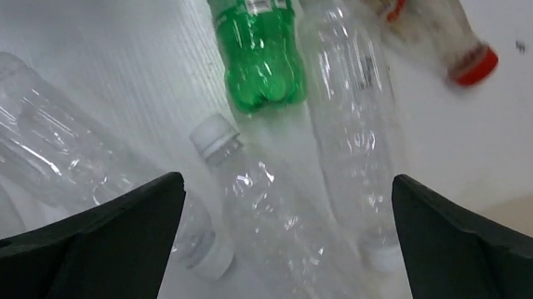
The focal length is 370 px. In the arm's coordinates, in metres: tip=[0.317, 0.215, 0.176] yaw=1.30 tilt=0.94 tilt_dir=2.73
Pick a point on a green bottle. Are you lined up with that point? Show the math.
Green bottle: pixel (249, 2)
Going straight down, the gripper lands at: (257, 167)
Error right in the picture ≈ -0.011 m
Error up in the picture ≈ 0.116 m
Picture right, in the arm's axes = (cos(yaw), sin(yaw)) = (cos(1.30), sin(1.30)) = (0.267, 0.964)
Picture up, in the arm's axes = (-sin(yaw), cos(yaw)) = (-0.964, 0.267)
Move = error right · picture right + error up · picture up = -0.011 · (0.267, 0.964) + 0.116 · (-0.964, 0.267) = (-0.115, 0.020) m
Target = tip + move = (0.317, 0.215) + (-0.115, 0.020) = (0.202, 0.235) m
Length of the move = √((-0.115)² + 0.020²) = 0.117 m
Lined up (within 0.02 m)? 0.117 ≥ 0.02, so no
